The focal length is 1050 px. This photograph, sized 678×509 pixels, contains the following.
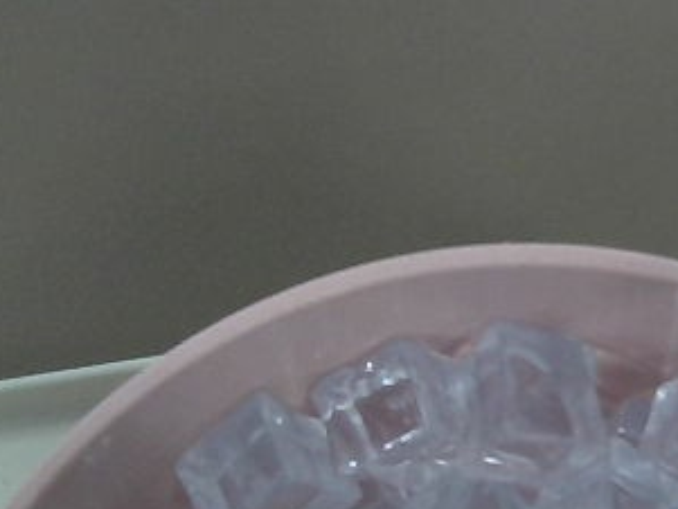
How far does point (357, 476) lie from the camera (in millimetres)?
191

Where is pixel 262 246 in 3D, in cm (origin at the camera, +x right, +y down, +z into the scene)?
(-1.9, -0.2, 27.4)

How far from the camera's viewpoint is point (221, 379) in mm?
177

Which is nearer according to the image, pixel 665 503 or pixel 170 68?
pixel 665 503

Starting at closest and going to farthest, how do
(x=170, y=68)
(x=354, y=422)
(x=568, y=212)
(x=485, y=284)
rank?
(x=485, y=284)
(x=354, y=422)
(x=568, y=212)
(x=170, y=68)

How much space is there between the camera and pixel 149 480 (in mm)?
189

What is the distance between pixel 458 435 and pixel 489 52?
12.1 centimetres

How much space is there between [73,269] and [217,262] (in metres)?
0.037

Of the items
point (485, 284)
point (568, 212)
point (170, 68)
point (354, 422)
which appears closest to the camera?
point (485, 284)

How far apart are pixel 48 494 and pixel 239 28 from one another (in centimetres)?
15.3

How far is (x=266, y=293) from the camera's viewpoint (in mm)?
272

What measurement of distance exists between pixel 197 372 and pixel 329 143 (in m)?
0.118

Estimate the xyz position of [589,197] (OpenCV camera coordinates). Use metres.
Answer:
(0.063, -0.015, 0.261)

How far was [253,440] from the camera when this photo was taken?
18.7 cm

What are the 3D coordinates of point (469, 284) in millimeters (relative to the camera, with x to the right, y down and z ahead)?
(21, 5, 170)

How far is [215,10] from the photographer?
11.36 inches

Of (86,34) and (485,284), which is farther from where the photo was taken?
(86,34)

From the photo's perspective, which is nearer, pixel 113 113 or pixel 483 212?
pixel 483 212

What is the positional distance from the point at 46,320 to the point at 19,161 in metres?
0.043

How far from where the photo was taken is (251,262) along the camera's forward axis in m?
0.274

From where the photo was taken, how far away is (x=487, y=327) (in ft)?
0.617

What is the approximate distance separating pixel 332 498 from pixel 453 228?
0.314ft

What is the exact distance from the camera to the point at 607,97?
0.871 feet
